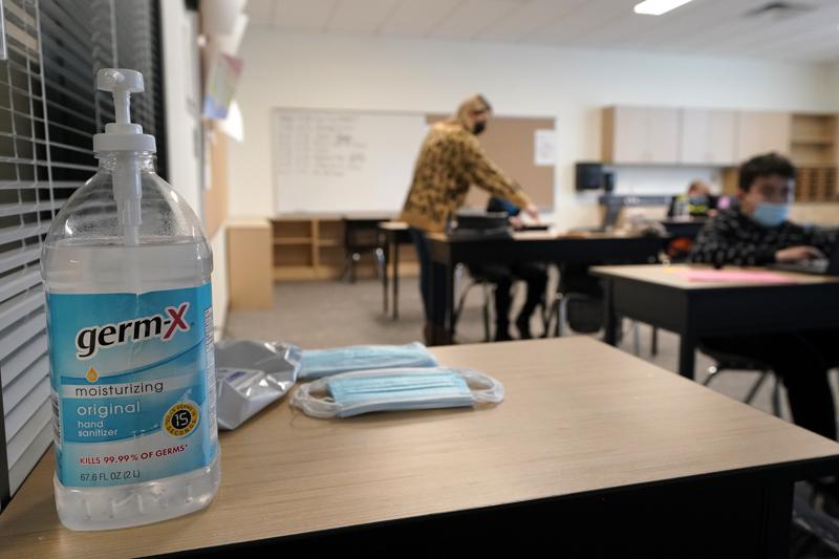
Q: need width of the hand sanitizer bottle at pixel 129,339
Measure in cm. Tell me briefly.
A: The physical width of the hand sanitizer bottle at pixel 129,339 comes out to 13.4 cm.
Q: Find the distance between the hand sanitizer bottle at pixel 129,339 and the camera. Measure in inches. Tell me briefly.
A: Looking through the camera, the hand sanitizer bottle at pixel 129,339 is about 28.4 in away.
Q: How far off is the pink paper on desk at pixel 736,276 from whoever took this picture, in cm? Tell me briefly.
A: From the lens, the pink paper on desk at pixel 736,276 is about 179.0 cm away.
